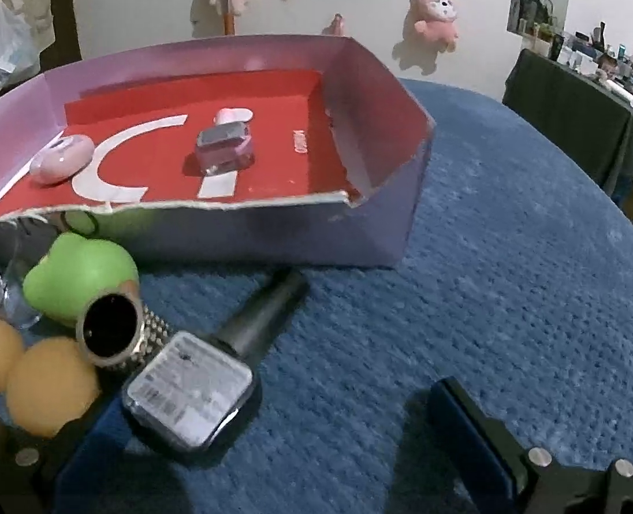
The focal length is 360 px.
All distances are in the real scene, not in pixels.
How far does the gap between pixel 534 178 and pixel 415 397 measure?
0.747 ft

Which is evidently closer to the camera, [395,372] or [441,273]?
[395,372]

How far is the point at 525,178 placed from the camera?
24.3cm

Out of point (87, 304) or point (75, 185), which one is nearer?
point (87, 304)

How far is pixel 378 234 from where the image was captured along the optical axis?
0.457 ft

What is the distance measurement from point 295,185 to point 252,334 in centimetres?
10.6

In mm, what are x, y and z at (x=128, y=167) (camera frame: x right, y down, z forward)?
(-130, -65, 218)

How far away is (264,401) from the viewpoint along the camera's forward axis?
109 millimetres

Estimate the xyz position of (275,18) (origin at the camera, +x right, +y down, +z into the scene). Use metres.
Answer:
(-0.130, -0.895, 1.103)

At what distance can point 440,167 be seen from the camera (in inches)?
9.27

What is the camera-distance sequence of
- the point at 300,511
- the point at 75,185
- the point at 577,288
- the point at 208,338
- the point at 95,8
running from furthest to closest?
the point at 95,8 > the point at 75,185 > the point at 577,288 > the point at 208,338 > the point at 300,511

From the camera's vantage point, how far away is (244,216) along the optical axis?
0.410 ft

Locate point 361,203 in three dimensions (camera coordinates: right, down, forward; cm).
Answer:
(1.6, -1.9, 12.4)

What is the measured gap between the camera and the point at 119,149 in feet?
0.786

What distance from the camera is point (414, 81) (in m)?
0.428

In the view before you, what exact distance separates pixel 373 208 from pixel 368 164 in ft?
0.315

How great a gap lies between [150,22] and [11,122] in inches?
47.78

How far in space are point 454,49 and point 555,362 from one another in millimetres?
1388

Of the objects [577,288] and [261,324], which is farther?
[577,288]

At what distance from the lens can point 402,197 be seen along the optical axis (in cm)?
12.9

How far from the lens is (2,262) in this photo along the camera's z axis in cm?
13.4

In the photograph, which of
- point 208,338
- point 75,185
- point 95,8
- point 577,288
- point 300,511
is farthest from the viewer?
point 95,8

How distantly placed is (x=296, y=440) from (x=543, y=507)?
76 mm
